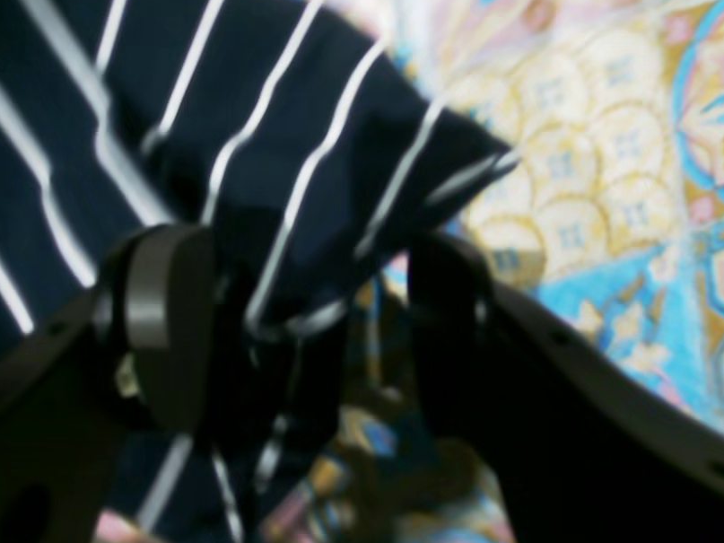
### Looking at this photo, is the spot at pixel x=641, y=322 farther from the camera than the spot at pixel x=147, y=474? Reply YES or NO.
YES

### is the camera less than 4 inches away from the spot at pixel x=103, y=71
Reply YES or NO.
NO

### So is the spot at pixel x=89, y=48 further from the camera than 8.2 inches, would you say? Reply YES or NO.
NO

